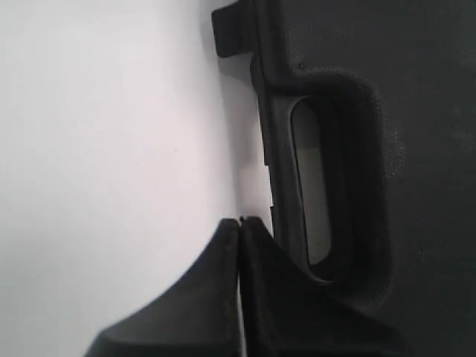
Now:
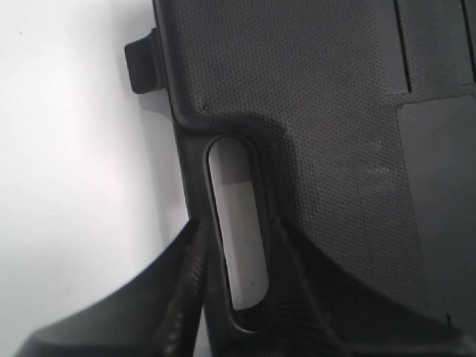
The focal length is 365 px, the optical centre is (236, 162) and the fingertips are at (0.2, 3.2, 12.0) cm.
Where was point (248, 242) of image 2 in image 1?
[312, 205]
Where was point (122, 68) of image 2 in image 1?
[204, 34]
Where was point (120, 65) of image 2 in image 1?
[203, 32]
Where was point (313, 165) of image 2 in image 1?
[398, 125]
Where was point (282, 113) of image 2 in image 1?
[371, 74]
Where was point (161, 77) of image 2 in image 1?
[249, 40]
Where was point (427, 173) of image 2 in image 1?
out of view
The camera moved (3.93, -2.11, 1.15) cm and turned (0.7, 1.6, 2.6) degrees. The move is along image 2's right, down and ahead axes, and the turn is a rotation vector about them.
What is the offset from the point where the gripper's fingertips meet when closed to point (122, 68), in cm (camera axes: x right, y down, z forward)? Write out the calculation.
In image 1: (204, 34)
Lens distortion: small
With the camera's turn undone = (204, 34) rotated by (-0.7, -1.6, -2.6) degrees = (188, 40)
Shift in x = 188 - 122 = 66 px
Pixels from centre = 188 - 236 = -48 px
Depth = (focal length · move right - pixels from centre · move ahead) / shift = (365 · 3.93 - (-48) · 1.15) / 66 = (1434.45 - (-55.2)) / 66 = 1489.65 / 66 = 22.6 cm
Right of the camera = (x - centre x) · depth / focal length = (122 - 236) · 22.6 / 365 = -7.1 cm
Down from the camera = (y - centre y) · depth / focal length = (68 - 162) · 22.6 / 365 = -5.8 cm
Offset = (right, down, depth) - fingertips = (-7.1, -5.8, 22.6) - (0.2, 3.2, 12.0) = (-7.3, -9.0, 10.6) cm
If I closed now, would that point be between the fingertips? no
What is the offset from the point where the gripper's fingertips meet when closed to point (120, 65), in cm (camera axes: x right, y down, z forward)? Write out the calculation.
In image 1: (203, 32)
Lens distortion: small
With the camera's turn undone = (203, 32) rotated by (-0.7, -1.6, -2.6) degrees = (187, 38)
Shift in x = 187 - 120 = 67 px
Pixels from centre = 187 - 236 = -49 px
Depth = (focal length · move right - pixels from centre · move ahead) / shift = (365 · 3.93 - (-49) · 1.15) / 67 = (1434.45 - (-56.35)) / 67 = 1490.8 / 67 = 22.3 cm
Right of the camera = (x - centre x) · depth / focal length = (120 - 236) · 22.3 / 365 = -7.1 cm
Down from the camera = (y - centre y) · depth / focal length = (65 - 162) · 22.3 / 365 = -5.9 cm
Offset = (right, down, depth) - fingertips = (-7.1, -5.9, 22.3) - (0.2, 3.2, 12.0) = (-7.3, -9.1, 10.3) cm
If I closed now, would that point be between the fingertips? no
